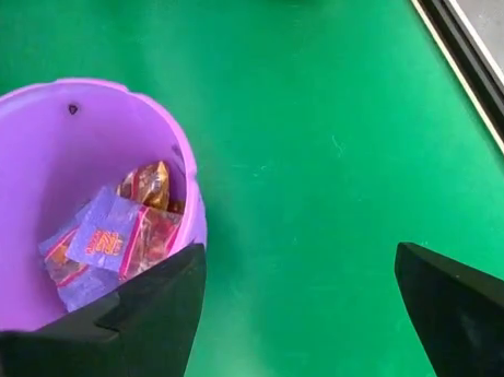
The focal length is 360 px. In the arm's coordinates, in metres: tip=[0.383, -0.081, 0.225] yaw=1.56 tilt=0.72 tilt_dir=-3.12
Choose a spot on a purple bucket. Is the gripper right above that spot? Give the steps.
Purple bucket: at (51, 143)
Where the gripper would land: (293, 306)
Offset right in the image ≈ -0.194 m
Offset up in the image ≈ 0.119 m
Image right, in the arm's axes = (cos(yaw), sin(yaw)) = (cos(1.56), sin(1.56)) = (0.011, 1.000)
Image up, in the arm's axes = (-sin(yaw), cos(yaw)) = (-1.000, 0.011)
Move = offset right × image right + offset up × image up = -0.194 × (0.011, 1.000) + 0.119 × (-1.000, 0.011) = (-0.121, -0.193) m
Goal = tip + move = (0.383, -0.081) + (-0.121, -0.193) = (0.262, -0.274) m
Length of the move = √((-0.121)² + (-0.193)²) = 0.228 m
Lined up (within 0.02 m)? 0.228 ≥ 0.02, so no
